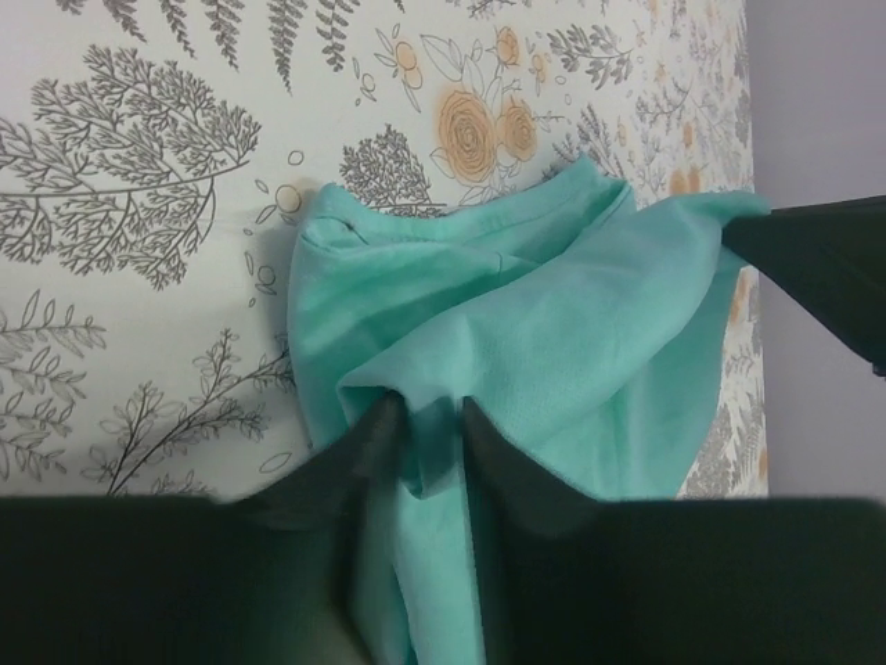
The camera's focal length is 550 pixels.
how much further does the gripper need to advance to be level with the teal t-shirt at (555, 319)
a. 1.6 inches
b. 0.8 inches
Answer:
a
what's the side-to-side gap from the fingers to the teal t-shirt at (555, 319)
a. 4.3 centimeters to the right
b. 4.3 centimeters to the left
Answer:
a
